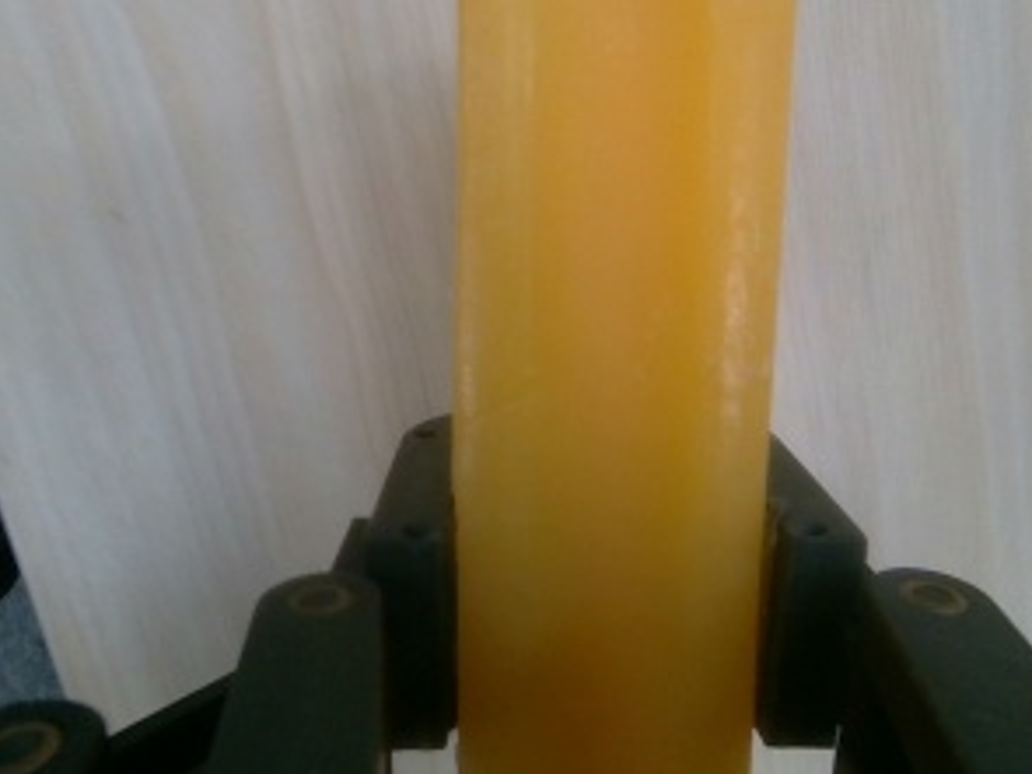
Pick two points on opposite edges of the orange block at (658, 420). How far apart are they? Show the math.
True size ≈ 3.1 cm
Endpoints: (456, 417), (768, 422)
Size in pixels = sqrt((768 - 456)^2 + (422 - 417)^2) = 312 px
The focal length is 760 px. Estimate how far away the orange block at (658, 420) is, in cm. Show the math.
Depth = focal length * true size / size in pixels = 760 * 3.1 / 312 = 7.6 cm
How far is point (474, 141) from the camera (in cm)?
7.2
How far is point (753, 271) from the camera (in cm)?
7.2
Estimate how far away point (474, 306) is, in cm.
7.4
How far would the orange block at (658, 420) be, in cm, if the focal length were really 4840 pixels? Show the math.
Depth = focal length * true size / size in pixels = 4840 * 3.1 / 312 = 48.1 cm
